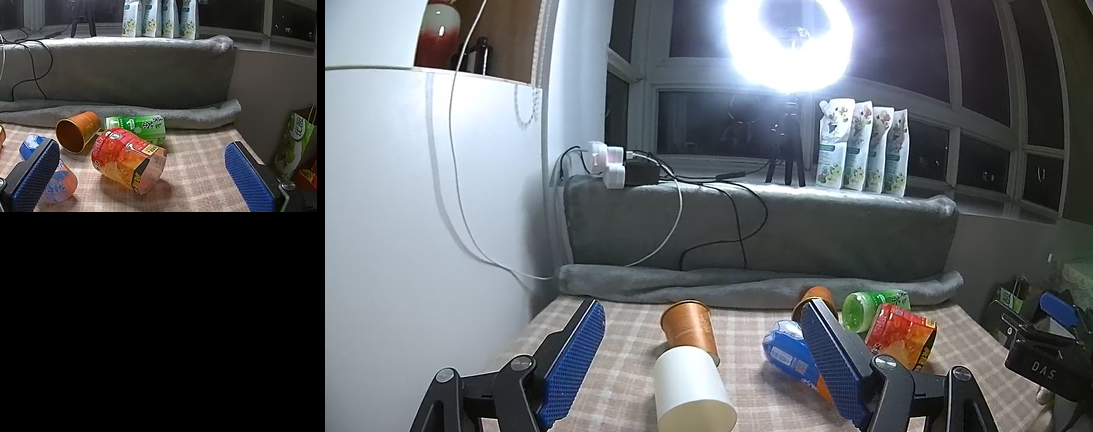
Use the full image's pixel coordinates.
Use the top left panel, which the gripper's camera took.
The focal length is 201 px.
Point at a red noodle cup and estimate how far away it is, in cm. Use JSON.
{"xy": [128, 159], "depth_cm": 26.7}
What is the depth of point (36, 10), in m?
1.094
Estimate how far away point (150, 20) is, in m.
0.620
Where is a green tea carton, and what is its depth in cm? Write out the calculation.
Location: (139, 125)
Endpoints: (108, 117), (165, 132)
Apparent size = sqrt((165 - 108)^2 + (132 - 117)^2) = 59 px
Physical size ≈ 11.7 cm
Distance from the camera = focal length * physical size / apparent size = 201 * 11.7 / 59 = 39.9 cm
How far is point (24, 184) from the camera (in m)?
0.067
